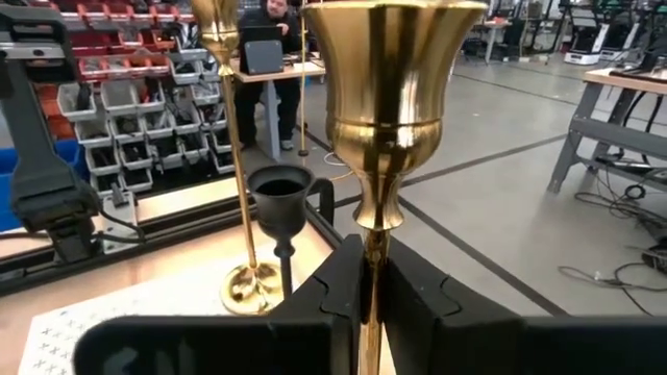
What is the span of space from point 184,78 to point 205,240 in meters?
1.662

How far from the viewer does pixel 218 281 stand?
324mm

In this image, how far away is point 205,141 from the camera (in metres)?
2.188

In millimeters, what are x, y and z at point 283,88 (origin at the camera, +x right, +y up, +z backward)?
(-393, 802, -2647)

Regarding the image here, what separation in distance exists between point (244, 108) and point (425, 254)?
178.7 centimetres

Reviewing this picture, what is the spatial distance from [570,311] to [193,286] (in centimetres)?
175.3

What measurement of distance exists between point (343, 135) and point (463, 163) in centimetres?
291.9

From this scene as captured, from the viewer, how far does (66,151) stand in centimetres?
200.7

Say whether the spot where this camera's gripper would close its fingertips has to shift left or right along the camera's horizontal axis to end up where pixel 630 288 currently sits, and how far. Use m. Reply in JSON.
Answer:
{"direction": "right", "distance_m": 1.450}

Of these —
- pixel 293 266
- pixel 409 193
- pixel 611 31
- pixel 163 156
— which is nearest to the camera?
pixel 293 266

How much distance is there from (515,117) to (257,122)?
2859 mm

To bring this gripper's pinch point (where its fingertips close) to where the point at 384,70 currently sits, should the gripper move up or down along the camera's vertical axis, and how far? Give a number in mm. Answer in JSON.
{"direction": "up", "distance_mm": 43}

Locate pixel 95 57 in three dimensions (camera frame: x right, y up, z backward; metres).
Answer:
(-1.270, 0.704, -1.772)

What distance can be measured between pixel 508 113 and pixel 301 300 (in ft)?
14.598

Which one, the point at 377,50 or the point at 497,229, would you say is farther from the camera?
the point at 497,229

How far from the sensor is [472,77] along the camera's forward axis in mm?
5312

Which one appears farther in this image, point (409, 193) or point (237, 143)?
point (409, 193)

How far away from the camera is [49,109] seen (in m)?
2.046

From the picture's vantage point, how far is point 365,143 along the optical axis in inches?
3.04

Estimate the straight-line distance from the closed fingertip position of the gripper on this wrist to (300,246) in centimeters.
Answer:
48.0

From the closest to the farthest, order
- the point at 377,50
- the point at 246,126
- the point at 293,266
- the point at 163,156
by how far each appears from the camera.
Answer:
the point at 377,50 → the point at 293,266 → the point at 163,156 → the point at 246,126

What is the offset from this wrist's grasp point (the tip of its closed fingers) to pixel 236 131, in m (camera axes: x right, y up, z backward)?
(-0.079, 0.059, -0.125)

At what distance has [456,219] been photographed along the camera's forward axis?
6.910 feet

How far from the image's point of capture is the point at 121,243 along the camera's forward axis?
0.547m

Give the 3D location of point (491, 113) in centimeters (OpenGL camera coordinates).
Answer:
(183.4, 89.6, -389.9)

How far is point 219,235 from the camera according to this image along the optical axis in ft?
1.969

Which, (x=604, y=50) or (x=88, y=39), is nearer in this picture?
(x=88, y=39)
